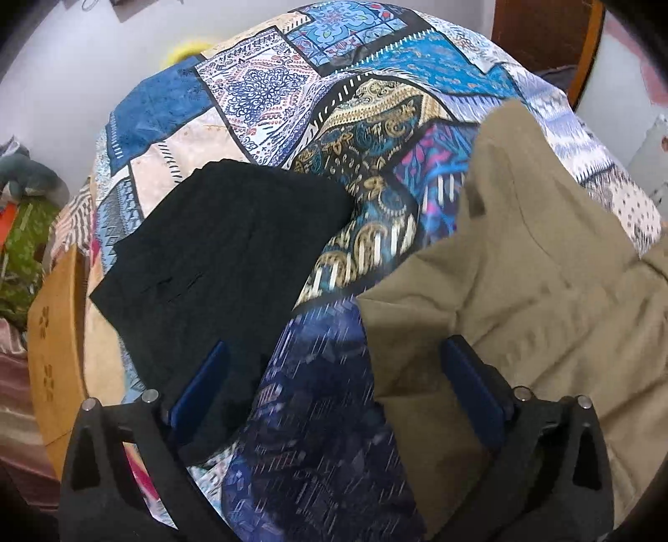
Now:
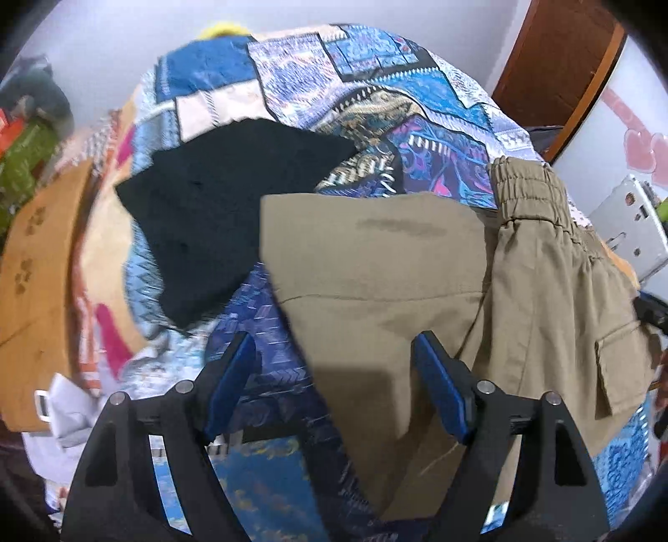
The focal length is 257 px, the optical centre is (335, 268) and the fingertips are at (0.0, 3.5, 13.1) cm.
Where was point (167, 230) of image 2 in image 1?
[150, 350]
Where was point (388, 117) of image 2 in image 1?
[388, 131]
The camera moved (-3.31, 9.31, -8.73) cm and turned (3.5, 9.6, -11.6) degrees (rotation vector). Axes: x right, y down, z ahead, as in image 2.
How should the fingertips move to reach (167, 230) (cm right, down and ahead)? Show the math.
In image 1: (150, 350)
Lens distortion: too large to triangulate
Depth by eye ~ 23.3 cm
Right of the camera ~ -18.2 cm
Down from the camera ~ -4.2 cm
From the fingertips = (right, down, depth) - fingertips = (-18.2, -4.2, 23.3) - (0.0, 3.5, 13.1) = (-18.2, -7.7, 10.2) cm
Is that point where the fingertips would close? no
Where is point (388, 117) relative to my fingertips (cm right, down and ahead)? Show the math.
In image 1: (388, 131)
Lens distortion: too large to triangulate
Depth by eye ~ 24.7 cm
Right of the camera ~ 5.9 cm
Down from the camera ~ -16.9 cm
From the fingertips = (right, down, depth) - fingertips = (5.9, -16.9, 24.7) - (0.0, 3.5, 13.1) = (5.9, -20.4, 11.6) cm
Is that point where the fingertips would close? no
